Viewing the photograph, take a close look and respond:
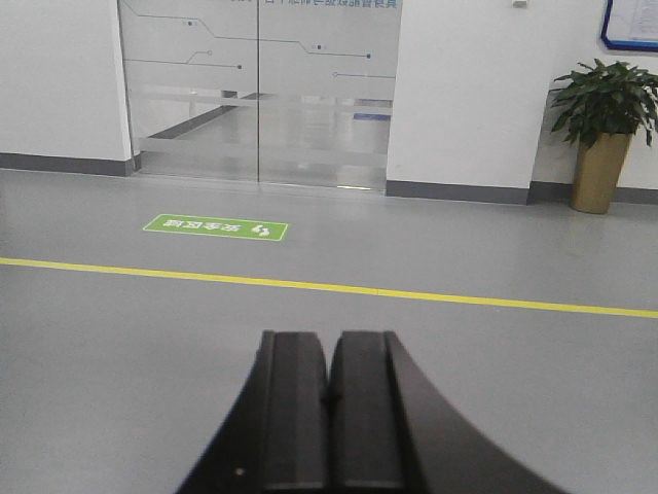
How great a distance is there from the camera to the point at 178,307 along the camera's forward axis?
1993 millimetres

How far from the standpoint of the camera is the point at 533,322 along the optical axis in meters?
2.012

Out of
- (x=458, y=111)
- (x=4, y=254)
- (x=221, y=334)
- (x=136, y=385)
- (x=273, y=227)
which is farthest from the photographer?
(x=458, y=111)

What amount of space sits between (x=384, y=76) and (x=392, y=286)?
169.5 centimetres

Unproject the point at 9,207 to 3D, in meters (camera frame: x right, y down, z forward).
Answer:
(-1.861, -0.138, 2.980)

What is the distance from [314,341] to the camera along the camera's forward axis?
0.143 meters

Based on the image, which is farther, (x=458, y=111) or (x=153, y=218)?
(x=458, y=111)

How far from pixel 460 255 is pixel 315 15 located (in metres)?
1.829

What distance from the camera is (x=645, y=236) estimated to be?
301.4 cm

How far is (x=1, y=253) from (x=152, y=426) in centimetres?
149.9

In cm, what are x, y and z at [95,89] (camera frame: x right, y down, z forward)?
(-160.4, -97.4, 350.3)

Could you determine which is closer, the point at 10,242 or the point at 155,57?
the point at 10,242

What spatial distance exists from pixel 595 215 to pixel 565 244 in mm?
709

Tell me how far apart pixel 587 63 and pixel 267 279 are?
2662 mm

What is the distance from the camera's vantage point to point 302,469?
3.53 inches

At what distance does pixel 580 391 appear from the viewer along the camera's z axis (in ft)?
5.310

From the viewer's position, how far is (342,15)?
10.750 feet

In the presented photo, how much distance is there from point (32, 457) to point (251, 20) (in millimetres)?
2848

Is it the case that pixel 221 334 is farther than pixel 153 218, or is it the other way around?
pixel 153 218

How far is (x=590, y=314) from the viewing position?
209.4cm

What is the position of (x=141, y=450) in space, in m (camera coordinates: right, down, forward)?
(-0.481, 0.562, 1.310)

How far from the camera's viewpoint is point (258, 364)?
128mm

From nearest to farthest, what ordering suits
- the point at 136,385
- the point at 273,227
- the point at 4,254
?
the point at 136,385 → the point at 4,254 → the point at 273,227
